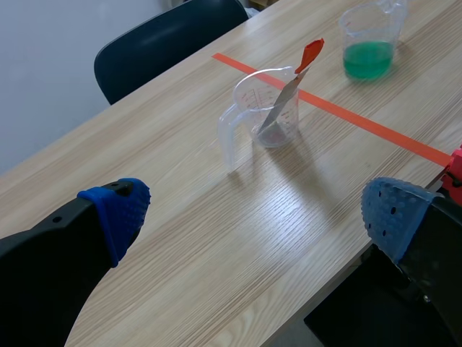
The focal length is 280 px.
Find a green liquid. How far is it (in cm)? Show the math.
Pixel: (366, 59)
Endpoints: (368, 42), (368, 79)
Size in pixels = 79 - 42 = 37 px
Real size ≈ 5.9 cm
Depth = focal length · real size / size in pixels = 280 · 5.9 / 37 = 44.6 cm
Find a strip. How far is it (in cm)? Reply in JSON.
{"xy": [427, 152], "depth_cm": 35.3}
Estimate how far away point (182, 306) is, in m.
0.32
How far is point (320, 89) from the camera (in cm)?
48.5
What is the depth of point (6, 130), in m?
0.75
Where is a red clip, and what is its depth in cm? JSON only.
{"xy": [451, 180], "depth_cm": 32.2}
